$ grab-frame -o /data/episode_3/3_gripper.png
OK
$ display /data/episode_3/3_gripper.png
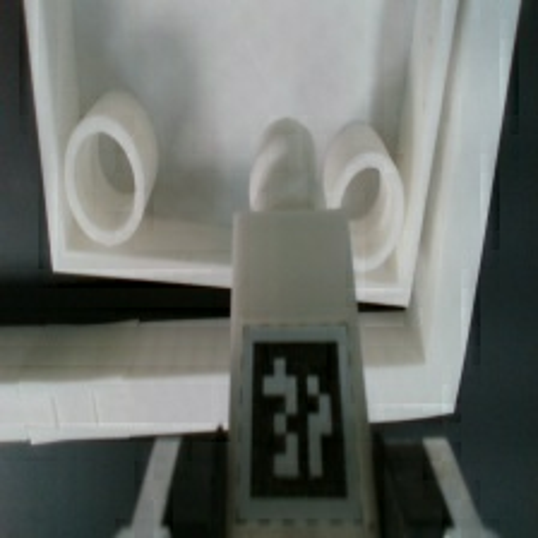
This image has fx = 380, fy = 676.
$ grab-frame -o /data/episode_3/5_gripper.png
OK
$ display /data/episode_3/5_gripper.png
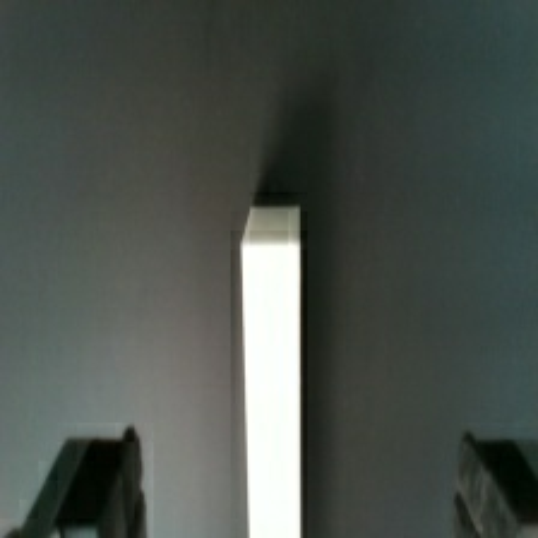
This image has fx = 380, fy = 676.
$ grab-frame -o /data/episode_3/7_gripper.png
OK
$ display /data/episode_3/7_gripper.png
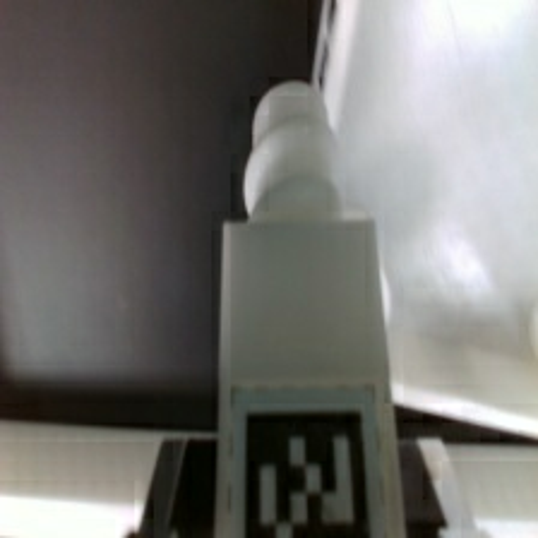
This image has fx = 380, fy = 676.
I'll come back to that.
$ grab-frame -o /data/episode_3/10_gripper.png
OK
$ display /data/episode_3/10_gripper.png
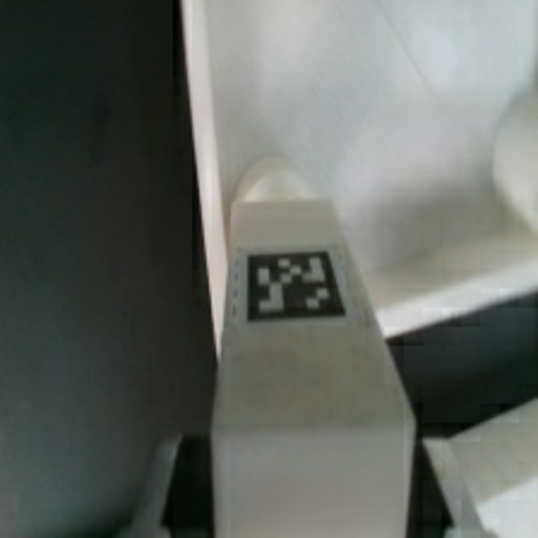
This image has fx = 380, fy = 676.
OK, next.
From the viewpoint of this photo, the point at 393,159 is 6.4 in away.
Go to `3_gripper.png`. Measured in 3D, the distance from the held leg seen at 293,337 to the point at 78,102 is 5.4 in.
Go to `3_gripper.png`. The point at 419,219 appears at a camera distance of 6.8 in.
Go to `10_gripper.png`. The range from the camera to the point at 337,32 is 6.0 in.
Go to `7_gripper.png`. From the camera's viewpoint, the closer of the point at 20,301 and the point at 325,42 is the point at 325,42.
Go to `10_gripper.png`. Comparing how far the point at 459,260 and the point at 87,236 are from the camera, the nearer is the point at 87,236.
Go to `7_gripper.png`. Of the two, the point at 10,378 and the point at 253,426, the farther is the point at 10,378.
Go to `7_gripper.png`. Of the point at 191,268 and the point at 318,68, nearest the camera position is the point at 318,68.
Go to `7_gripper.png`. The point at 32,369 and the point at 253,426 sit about 7.5 in from each other.
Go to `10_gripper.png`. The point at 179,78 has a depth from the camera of 5.7 in.
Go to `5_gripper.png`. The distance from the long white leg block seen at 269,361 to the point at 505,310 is 4.1 in.
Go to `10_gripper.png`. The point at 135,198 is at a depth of 5.9 in.
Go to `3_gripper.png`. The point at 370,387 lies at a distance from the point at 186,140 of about 4.6 in.
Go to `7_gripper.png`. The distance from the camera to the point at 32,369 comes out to 8.2 in.
